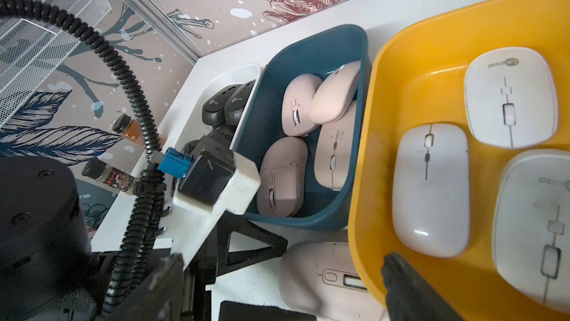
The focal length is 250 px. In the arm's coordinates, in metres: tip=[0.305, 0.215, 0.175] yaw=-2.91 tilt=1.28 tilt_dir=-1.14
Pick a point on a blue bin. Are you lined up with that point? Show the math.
Blue bin: at (316, 55)
Where the gripper would land, going straight down: (399, 319)
Gap right in the image ≈ -0.017 m
Gap up in the image ≈ 0.293 m
Image right, in the arm's axes = (cos(yaw), sin(yaw)) = (cos(-2.91), sin(-2.91)) = (-0.973, -0.230)
Image up, in the arm's axes = (-sin(yaw), cos(yaw)) = (0.230, -0.973)
Move = gap right × image right + gap up × image up = -0.017 × (-0.973, -0.230) + 0.293 × (0.230, -0.973) = (0.084, -0.281) m
Target = tip + move = (0.305, 0.215) + (0.084, -0.281) = (0.389, -0.066) m
Length of the move = √(0.084² + (-0.281)²) = 0.293 m
Lined up (within 0.02 m)? 0.293 ≥ 0.02, so no
